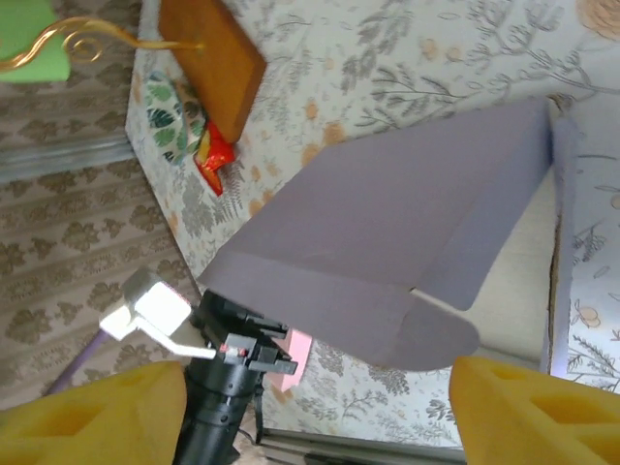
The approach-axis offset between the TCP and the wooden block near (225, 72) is 0.393 m.
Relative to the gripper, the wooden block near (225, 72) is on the left.
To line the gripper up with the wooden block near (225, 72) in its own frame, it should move 0.097 m left and 0.056 m up.
